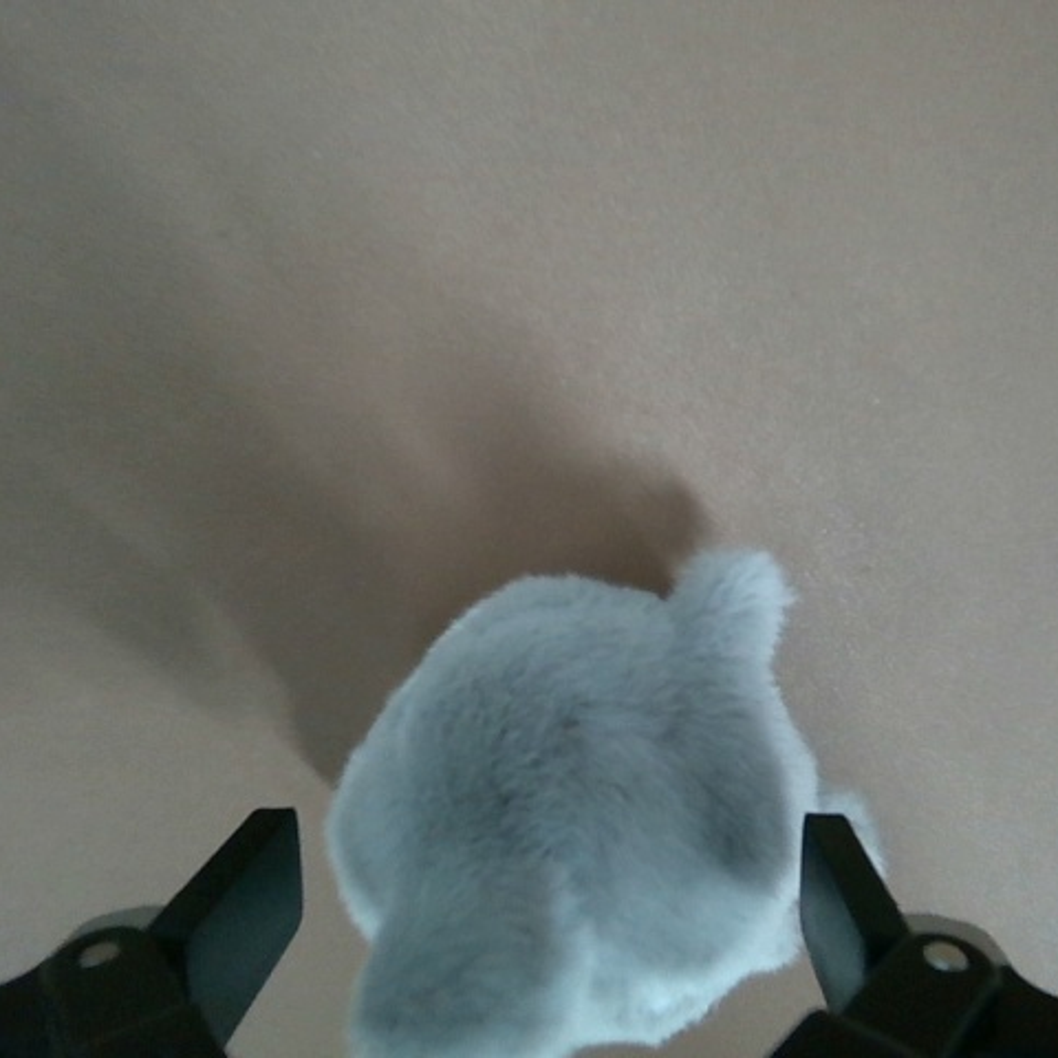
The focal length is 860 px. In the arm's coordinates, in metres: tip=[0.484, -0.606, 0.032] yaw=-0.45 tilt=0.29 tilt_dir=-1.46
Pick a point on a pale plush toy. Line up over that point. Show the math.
Pale plush toy: pixel (565, 821)
Where the gripper would land: (550, 861)
Error right in the picture ≈ 0.002 m
Error up in the picture ≈ 0.022 m
Picture right, in the arm's axes = (cos(yaw), sin(yaw)) = (cos(-0.45), sin(-0.45)) = (0.900, -0.435)
Picture up, in the arm's axes = (-sin(yaw), cos(yaw)) = (0.435, 0.900)
Move = error right * picture right + error up * picture up = 0.002 * (0.900, -0.435) + 0.022 * (0.435, 0.900) = (0.011, 0.019) m
Goal = tip + move = (0.484, -0.606) + (0.011, 0.019) = (0.495, -0.587) m
Distance to move = sqrt(0.011^2 + 0.019^2) = 0.022 m
Already lined up (within 0.02 m)? 0.022 >= 0.02, so no
